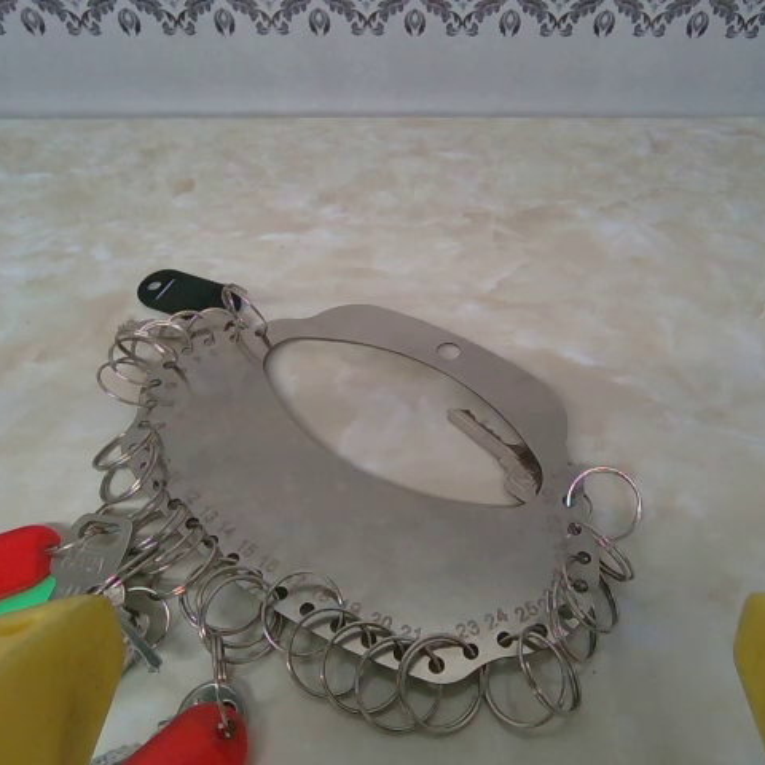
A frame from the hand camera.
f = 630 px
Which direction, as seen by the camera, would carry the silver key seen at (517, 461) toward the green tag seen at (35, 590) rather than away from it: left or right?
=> left
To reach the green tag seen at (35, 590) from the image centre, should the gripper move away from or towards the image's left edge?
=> towards
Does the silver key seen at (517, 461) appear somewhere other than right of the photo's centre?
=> no
